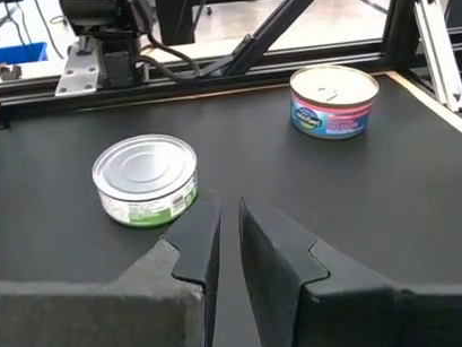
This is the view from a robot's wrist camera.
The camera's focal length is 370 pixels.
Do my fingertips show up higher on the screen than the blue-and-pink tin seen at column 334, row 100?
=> no
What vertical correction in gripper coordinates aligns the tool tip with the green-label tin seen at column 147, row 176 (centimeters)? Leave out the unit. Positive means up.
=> -6.4
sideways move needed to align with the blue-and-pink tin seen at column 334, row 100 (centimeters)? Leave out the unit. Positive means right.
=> 12.6
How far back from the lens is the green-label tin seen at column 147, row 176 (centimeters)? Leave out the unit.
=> 29.2
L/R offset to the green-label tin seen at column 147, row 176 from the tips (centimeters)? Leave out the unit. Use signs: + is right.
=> -4.8
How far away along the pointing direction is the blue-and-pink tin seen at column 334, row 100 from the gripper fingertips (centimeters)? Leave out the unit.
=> 25.3
